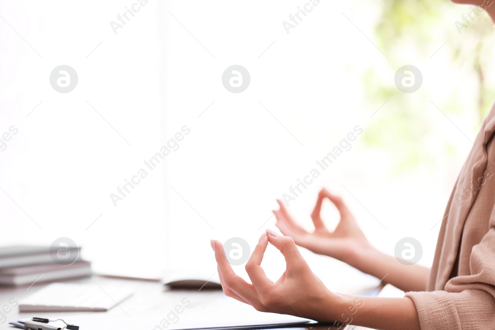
dist the clipboard metal clip @ (x=47, y=326) to the notebook @ (x=32, y=273) (cm): 31
the spot at (x=487, y=323) observed depth (cm): 90
the clipboard metal clip @ (x=47, y=326) camera range (cm): 97
the notebook @ (x=32, y=273) range from camera (cm): 127
